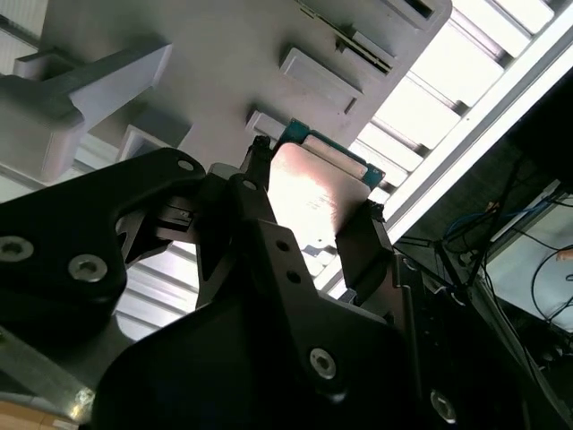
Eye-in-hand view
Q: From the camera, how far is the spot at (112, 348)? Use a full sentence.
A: The z-distance from the camera to the spot at (112, 348) is 6.3 centimetres.
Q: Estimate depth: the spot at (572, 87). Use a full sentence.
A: The distance between the camera and the spot at (572, 87) comes out to 101.8 centimetres.
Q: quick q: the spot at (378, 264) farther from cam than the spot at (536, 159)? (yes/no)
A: no
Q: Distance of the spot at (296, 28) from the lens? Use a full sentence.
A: The range from the camera to the spot at (296, 28) is 22.5 centimetres.
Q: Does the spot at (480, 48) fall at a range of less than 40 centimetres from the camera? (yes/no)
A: yes
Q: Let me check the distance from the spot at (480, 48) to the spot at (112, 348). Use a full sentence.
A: Going straight from the spot at (480, 48) to the spot at (112, 348) covers 27.2 centimetres.
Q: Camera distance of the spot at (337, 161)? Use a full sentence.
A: The estimated depth of the spot at (337, 161) from the camera is 13.9 centimetres.
